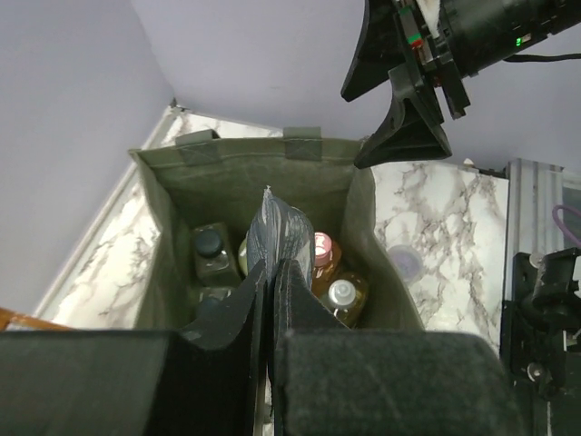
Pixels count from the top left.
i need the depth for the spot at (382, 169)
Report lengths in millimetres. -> It's 701 millimetres away.
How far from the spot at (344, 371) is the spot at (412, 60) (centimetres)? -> I'd say 21.9 centimetres.
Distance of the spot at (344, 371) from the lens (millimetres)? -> Somewhere near 31 millimetres.
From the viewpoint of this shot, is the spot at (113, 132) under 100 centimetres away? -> yep
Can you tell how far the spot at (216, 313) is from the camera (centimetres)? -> The camera is 8.9 centimetres from the spot at (216, 313).
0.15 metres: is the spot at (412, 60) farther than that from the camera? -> yep
